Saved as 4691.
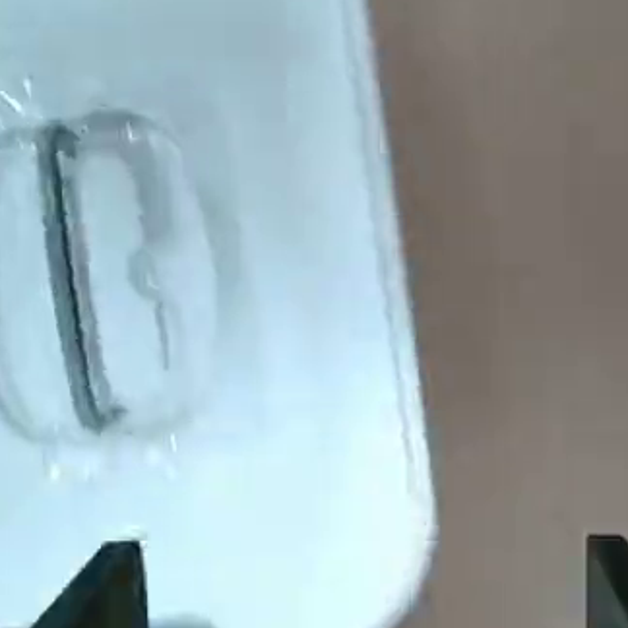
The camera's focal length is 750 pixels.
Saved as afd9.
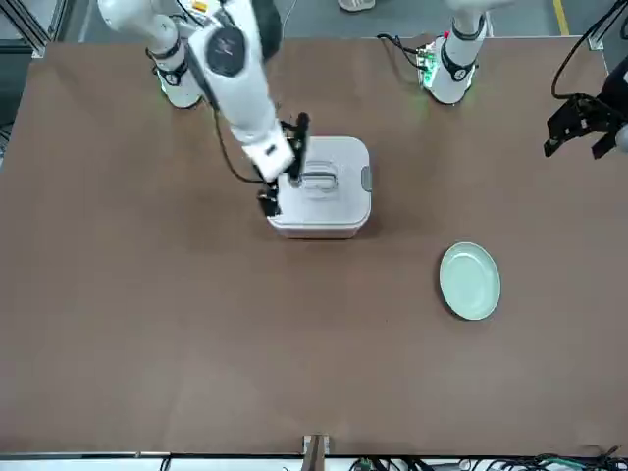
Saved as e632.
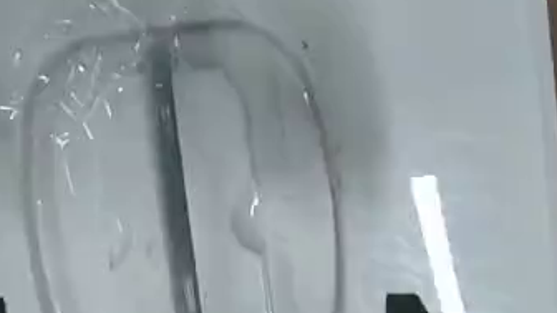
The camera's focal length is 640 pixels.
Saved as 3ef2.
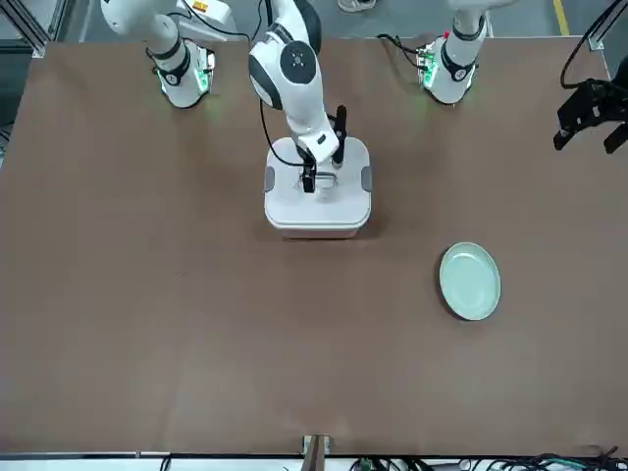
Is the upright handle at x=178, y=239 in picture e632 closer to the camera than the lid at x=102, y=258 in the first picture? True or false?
true
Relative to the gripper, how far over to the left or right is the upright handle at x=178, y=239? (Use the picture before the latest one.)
10 mm left
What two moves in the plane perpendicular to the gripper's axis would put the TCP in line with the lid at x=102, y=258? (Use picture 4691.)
110 mm left / 48 mm up
